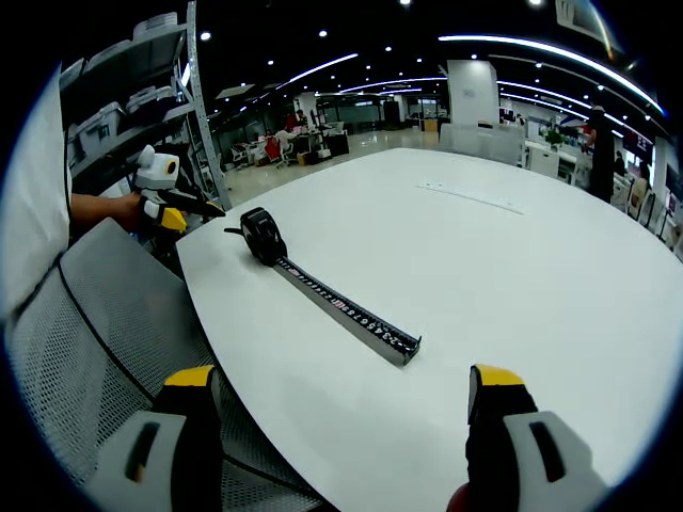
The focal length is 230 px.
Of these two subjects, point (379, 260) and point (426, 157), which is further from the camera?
point (426, 157)

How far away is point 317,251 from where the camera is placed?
373 mm

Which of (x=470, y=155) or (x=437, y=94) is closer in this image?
(x=470, y=155)

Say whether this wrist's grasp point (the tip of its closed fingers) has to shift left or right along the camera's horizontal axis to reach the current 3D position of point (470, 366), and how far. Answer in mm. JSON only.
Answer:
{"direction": "right", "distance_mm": 115}

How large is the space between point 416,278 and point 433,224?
0.16 meters

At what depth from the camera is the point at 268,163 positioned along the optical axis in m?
5.06

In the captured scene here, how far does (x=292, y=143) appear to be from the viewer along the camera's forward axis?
4.41 m

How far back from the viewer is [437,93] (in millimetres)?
4820

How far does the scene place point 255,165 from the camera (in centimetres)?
521.9

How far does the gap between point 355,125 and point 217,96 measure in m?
3.84

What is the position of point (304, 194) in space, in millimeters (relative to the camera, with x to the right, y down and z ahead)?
(-119, -201, 629)

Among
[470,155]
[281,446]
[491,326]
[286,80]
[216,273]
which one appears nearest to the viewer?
[281,446]

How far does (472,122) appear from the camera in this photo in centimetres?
415.9

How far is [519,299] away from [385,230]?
250 millimetres

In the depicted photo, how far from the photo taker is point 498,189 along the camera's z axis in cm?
51.8

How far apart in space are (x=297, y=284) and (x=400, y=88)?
728.3 centimetres

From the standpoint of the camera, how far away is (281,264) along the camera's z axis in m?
0.34

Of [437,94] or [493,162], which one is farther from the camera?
[437,94]

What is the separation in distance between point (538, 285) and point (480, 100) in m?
6.12

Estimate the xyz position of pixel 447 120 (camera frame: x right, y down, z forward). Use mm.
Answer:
(2867, -4043, 4940)

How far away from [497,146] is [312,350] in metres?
1.24

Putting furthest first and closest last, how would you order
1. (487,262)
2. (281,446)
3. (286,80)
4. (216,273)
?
(286,80)
(216,273)
(487,262)
(281,446)

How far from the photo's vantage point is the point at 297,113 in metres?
5.06

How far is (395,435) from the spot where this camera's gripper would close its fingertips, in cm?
8.7

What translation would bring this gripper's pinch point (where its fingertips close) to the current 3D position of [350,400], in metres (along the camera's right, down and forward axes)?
(0.000, 0.059, 0.048)

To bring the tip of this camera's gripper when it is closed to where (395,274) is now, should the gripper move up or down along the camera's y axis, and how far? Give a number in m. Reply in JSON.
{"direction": "up", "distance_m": 0.047}

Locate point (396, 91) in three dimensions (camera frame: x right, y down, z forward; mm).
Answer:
(1509, -5130, 5154)
